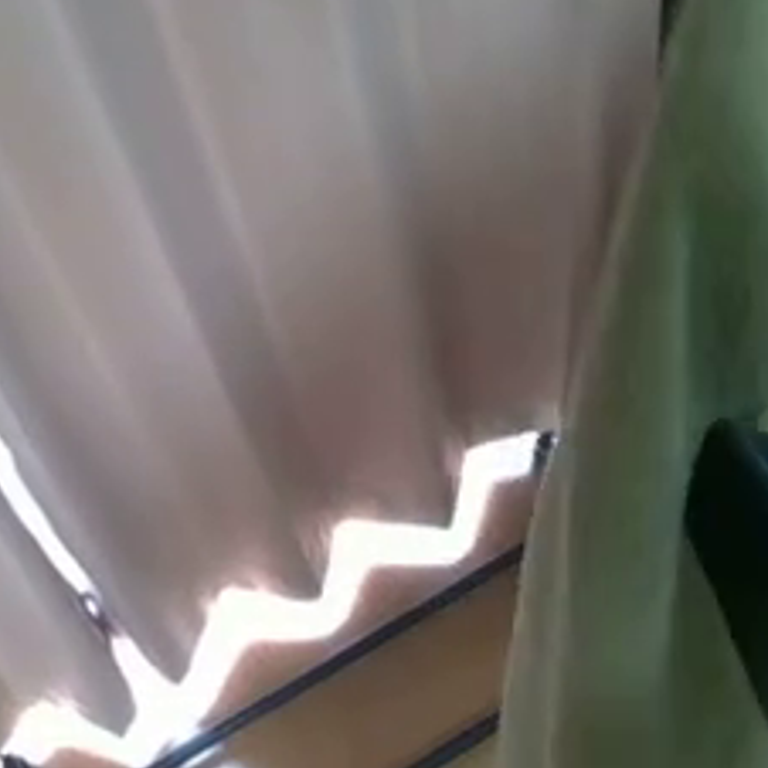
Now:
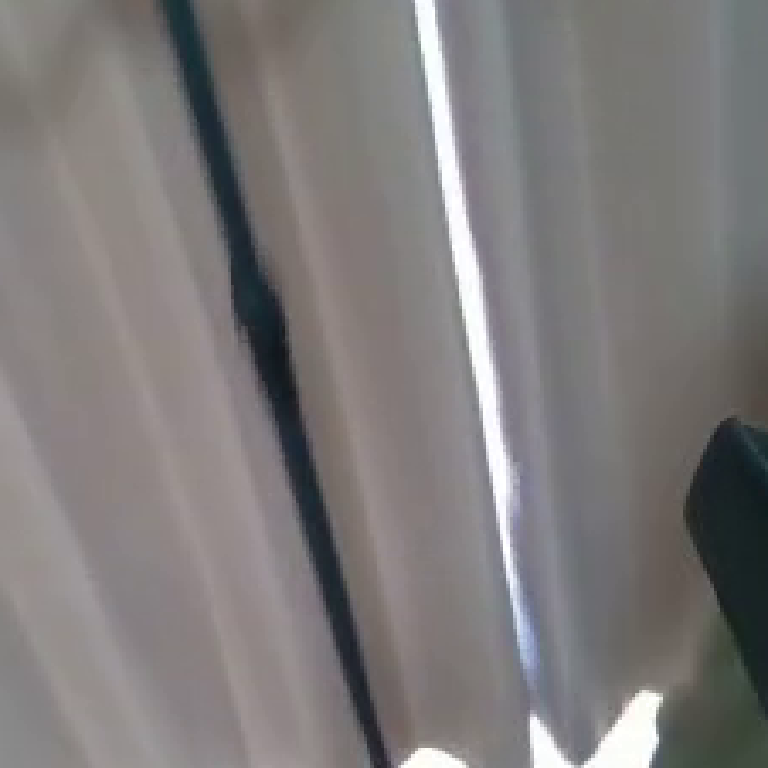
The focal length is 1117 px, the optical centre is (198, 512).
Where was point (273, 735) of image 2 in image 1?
out of view
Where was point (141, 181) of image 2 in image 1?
out of view
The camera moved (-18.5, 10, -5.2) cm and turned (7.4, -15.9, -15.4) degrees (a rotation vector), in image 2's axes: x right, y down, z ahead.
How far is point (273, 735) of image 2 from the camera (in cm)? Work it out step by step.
Match in image 1: out of view, so can't triangulate
Depth ≈ 126.8 cm
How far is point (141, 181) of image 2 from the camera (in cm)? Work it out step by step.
Match in image 1: out of view, so can't triangulate
Depth ≈ 81.9 cm
